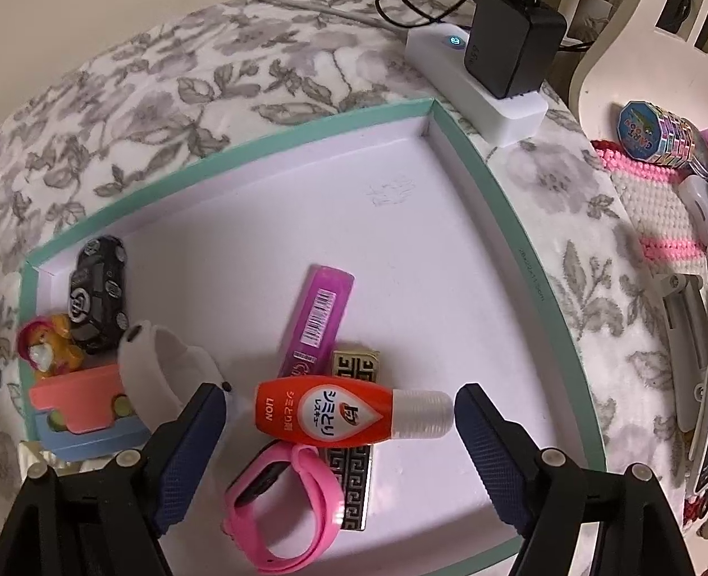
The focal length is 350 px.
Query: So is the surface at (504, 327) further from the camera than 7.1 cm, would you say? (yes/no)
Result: yes
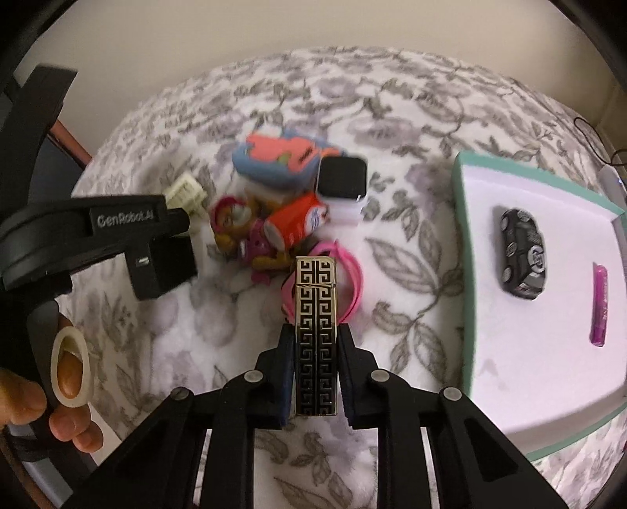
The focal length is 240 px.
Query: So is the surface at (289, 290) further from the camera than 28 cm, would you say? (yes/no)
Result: no
